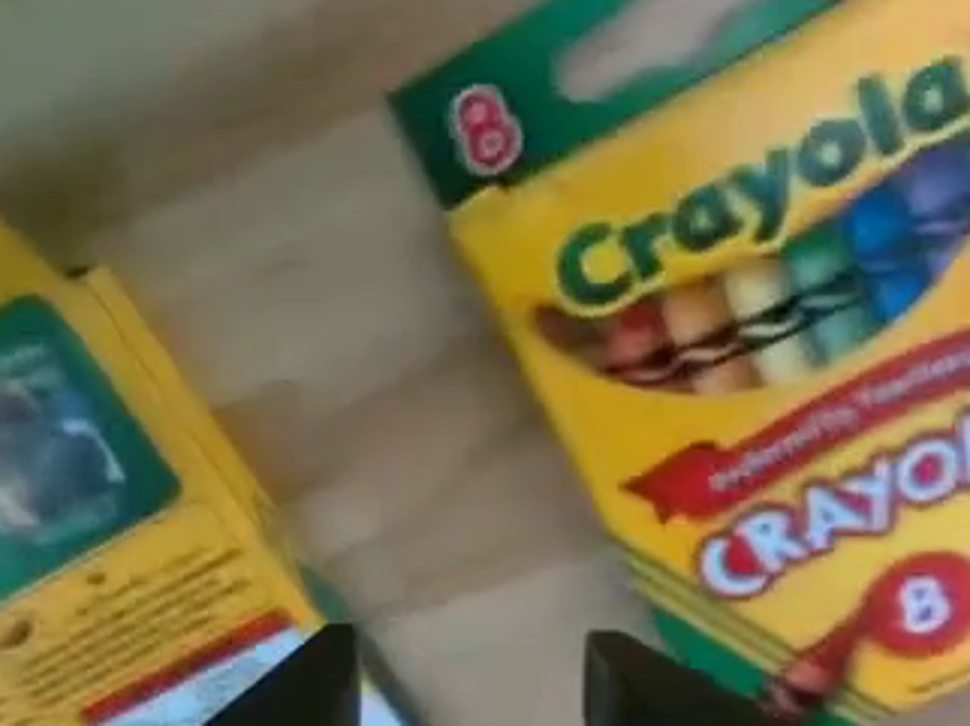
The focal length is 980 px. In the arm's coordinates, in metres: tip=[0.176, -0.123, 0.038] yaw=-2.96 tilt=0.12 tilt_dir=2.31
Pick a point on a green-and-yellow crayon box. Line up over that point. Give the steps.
Green-and-yellow crayon box: at (787, 248)
Going straight down, the gripper lands at: (434, 497)
Error right in the image ≈ 0.045 m
Error up in the image ≈ 0.039 m
Image right, in the arm's axes = (cos(yaw), sin(yaw)) = (cos(-2.96), sin(-2.96)) = (-0.984, -0.181)
Image up, in the arm's axes = (-sin(yaw), cos(yaw)) = (0.181, -0.984)
Move = error right × image right + error up × image up = 0.045 × (-0.984, -0.181) + 0.039 × (0.181, -0.984) = (-0.037, -0.047) m
Target = tip + move = (0.176, -0.123) + (-0.037, -0.047) = (0.139, -0.170) m
Distance to move = √((-0.037)² + (-0.047)²) = 0.060 m
Lined up before moving (within 0.02 m)? 0.060 ≥ 0.02, so no
